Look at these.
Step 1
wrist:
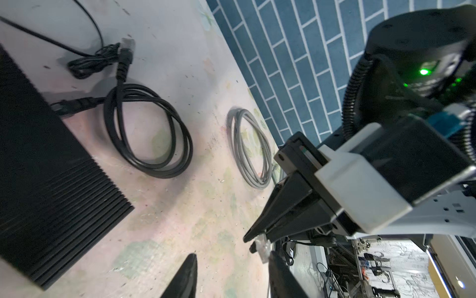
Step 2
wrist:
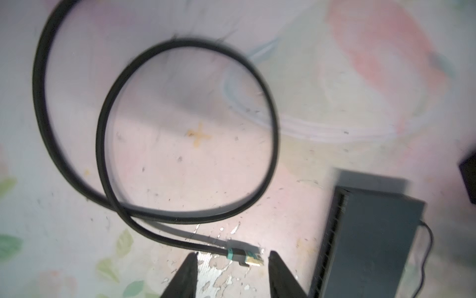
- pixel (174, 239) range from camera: 186 millimeters.
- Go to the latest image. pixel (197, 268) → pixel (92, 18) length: 206 millimeters.
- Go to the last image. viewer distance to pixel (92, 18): 145 millimeters.
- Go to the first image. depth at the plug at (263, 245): 145 millimeters.
